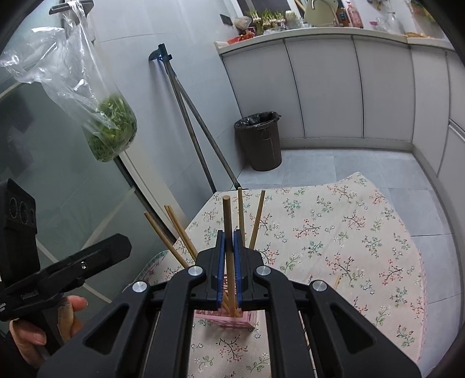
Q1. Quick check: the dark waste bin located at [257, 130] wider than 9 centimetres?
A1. yep

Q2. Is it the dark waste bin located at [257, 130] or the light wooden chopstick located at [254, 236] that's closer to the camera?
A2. the light wooden chopstick

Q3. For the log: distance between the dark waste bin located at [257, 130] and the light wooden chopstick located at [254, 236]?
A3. 79.2 centimetres

